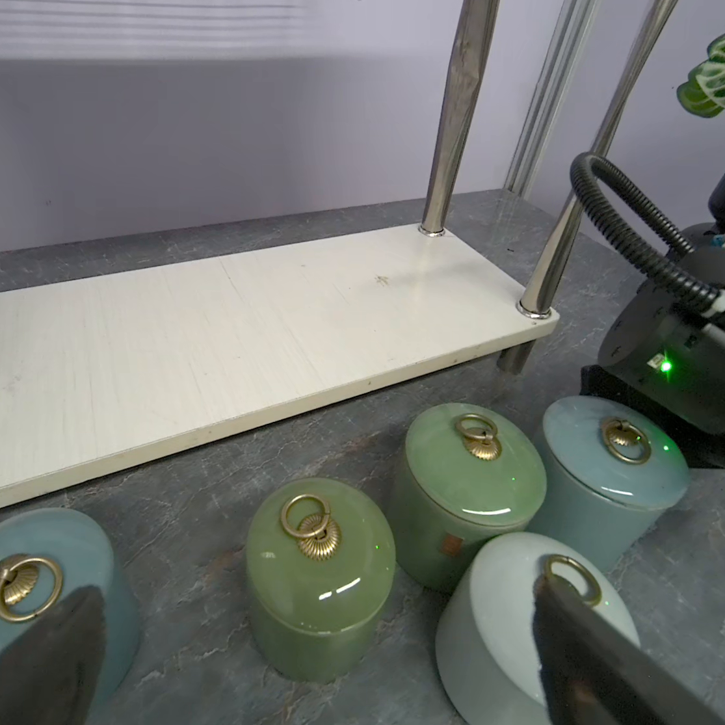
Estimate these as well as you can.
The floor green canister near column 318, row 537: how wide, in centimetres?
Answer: 6.8 cm or so.
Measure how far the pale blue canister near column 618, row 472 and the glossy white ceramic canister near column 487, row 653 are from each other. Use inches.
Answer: About 5.1 in apart.
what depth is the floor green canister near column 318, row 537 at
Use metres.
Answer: 0.206 m.
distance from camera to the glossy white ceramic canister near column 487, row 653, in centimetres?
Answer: About 19.8 cm from the camera.
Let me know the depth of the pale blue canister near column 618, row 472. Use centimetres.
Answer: I'd say 25.5 cm.
